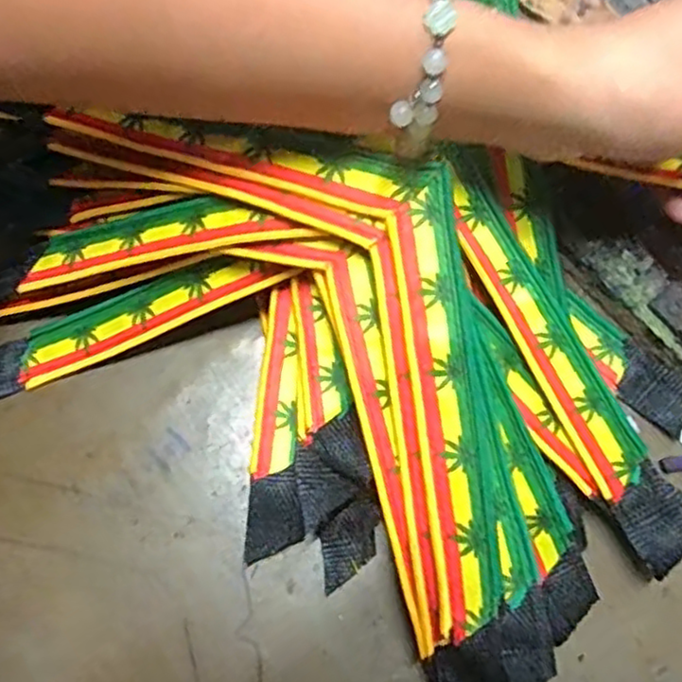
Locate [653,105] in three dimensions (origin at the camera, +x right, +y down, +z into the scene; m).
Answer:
(0.104, -0.079, 0.229)

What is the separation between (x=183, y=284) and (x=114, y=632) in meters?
0.161

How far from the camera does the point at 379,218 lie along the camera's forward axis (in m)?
0.271

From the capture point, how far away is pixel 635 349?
330mm

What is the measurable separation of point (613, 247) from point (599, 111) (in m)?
0.109

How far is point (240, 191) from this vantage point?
0.283 metres

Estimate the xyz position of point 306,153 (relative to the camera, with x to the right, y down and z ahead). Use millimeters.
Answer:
(-14, -77, 279)

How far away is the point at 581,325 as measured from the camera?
0.330 metres

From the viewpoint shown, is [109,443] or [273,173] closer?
[273,173]

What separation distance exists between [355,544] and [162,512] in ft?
0.297

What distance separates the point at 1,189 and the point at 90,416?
126 mm

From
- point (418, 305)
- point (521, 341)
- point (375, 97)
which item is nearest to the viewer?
point (375, 97)

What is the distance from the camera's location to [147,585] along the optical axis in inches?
12.13

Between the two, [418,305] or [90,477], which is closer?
[418,305]

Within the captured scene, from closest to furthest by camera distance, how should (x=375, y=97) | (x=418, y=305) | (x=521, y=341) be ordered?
1. (x=375, y=97)
2. (x=418, y=305)
3. (x=521, y=341)

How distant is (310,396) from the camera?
0.973ft

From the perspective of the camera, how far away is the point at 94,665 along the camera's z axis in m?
0.301

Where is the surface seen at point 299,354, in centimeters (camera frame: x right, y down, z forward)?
(-1.9, 0.6, 30.2)

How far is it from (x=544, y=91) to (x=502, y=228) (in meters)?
0.081

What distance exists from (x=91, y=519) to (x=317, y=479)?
0.110m

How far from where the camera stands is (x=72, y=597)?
30.7cm

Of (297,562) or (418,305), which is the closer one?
(418,305)

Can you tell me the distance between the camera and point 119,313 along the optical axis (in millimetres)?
323
